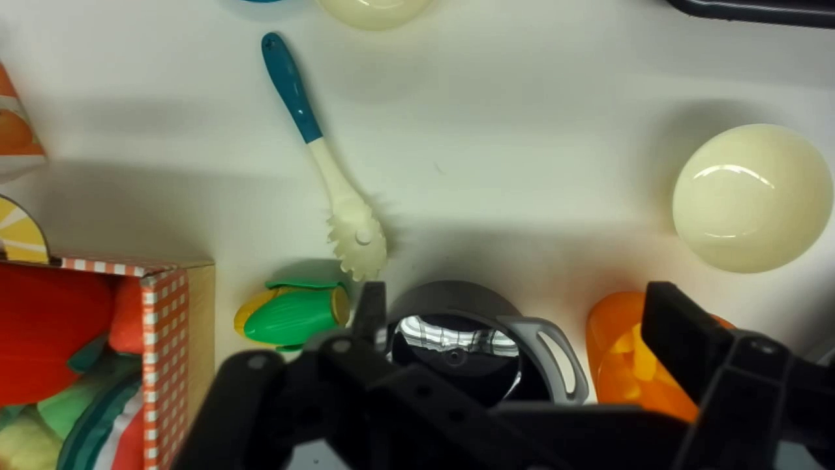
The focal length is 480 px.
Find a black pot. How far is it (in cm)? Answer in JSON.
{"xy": [450, 296], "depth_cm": 27.1}
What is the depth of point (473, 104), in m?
0.298
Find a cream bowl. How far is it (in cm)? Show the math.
Location: (750, 196)
Opposite edges: (701, 147), (805, 250)
Apparent size = sqrt((805 - 701)^2 + (250 - 147)^2) = 146 px
True size ≈ 7.8 cm
Distance = focal length * true size / apparent size = 480 * 7.8 / 146 = 25.6 cm
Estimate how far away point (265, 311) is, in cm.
29.8
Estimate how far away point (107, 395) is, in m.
0.280
